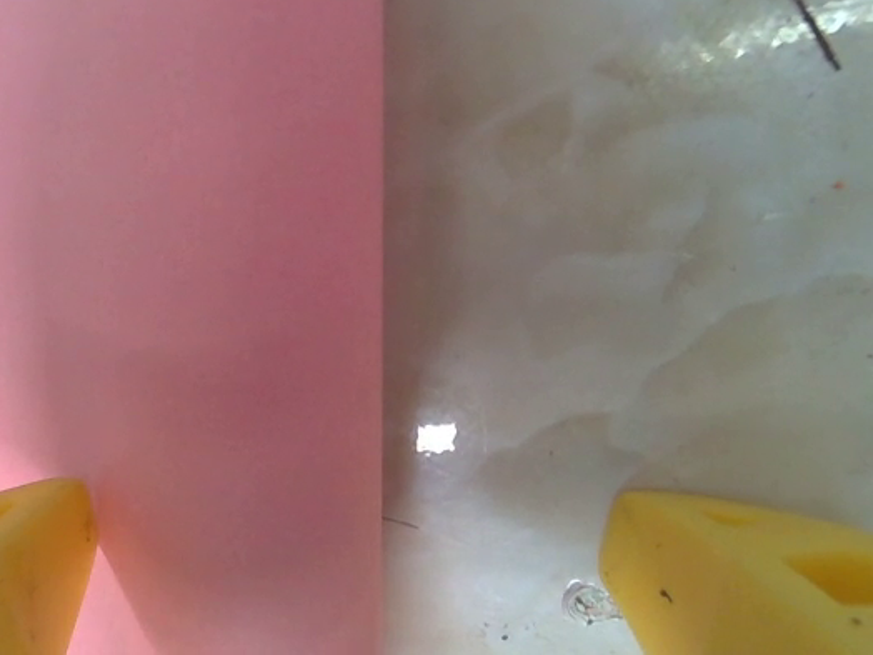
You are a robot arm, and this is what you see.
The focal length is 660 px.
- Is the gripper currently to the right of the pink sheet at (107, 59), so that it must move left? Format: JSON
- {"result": true}
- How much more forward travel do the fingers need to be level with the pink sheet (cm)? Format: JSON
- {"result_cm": 1.7}
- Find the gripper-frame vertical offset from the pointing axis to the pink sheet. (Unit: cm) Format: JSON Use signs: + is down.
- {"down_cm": -6.0}
